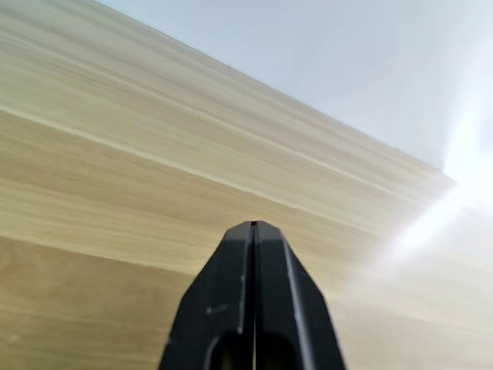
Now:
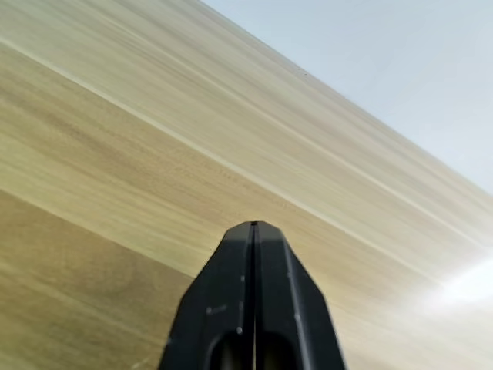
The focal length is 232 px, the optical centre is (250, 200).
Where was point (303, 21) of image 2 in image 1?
[213, 22]
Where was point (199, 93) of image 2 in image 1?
[105, 95]
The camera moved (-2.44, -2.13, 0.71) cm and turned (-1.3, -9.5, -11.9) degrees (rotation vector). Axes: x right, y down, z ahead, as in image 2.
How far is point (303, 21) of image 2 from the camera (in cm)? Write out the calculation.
In image 1: (213, 22)
Lens distortion: small
With the camera's turn undone = (213, 22) rotated by (1.3, 9.5, 11.9) degrees = (290, 14)
Disparity in x = 290 − 303 = -13 px
Pixels from centre = 290 − 250 = 40 px
Depth = (focal length × move right − pixels from centre × move ahead) ÷ disparity = (232 × (-2.44) − 40 × 0.71) ÷ (-13) = (-566.08 − 28.4) ÷ (-13) = -594.48 ÷ (-13) = 45.7 cm
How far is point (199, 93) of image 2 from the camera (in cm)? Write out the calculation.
In image 1: (105, 95)
Lens distortion: small
With the camera's turn undone = (105, 95) rotated by (1.3, 9.5, 11.9) degrees = (175, 75)
Disparity in x = 175 − 199 = -24 px
Pixels from centre = 175 − 250 = -75 px
Depth = (focal length × move right − pixels from centre × move ahead) ÷ disparity = (232 × (-2.44) − (-75) × 0.71) ÷ (-24) = (-566.08 − (-53.25)) ÷ (-24) = -512.83 ÷ (-24) = 21.4 cm
